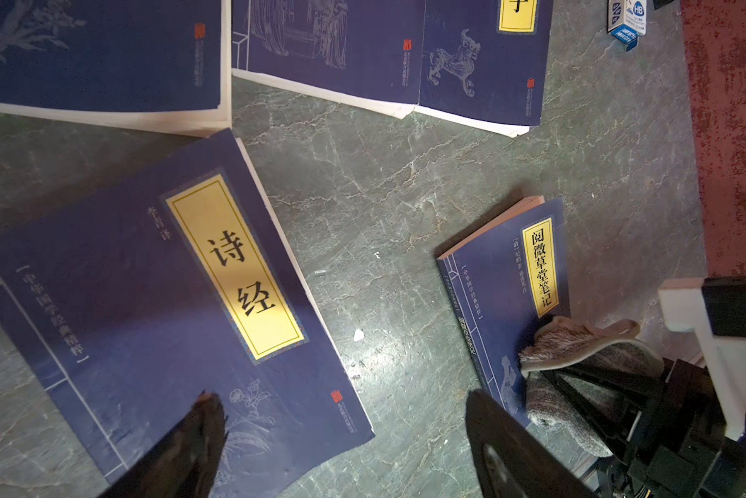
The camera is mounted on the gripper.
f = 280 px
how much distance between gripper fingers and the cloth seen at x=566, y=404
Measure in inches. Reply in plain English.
The distance separating the cloth seen at x=566, y=404 from the fingertips is 10.4 in.
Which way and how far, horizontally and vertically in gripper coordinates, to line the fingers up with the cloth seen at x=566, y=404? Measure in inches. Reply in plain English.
To center the cloth seen at x=566, y=404 on the tool axis, the gripper moves 7.8 in to the right and 5.6 in down.
